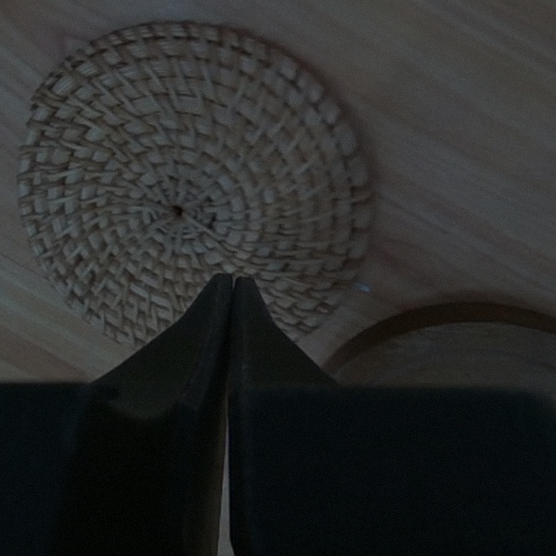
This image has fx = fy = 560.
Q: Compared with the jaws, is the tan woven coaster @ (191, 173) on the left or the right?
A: left
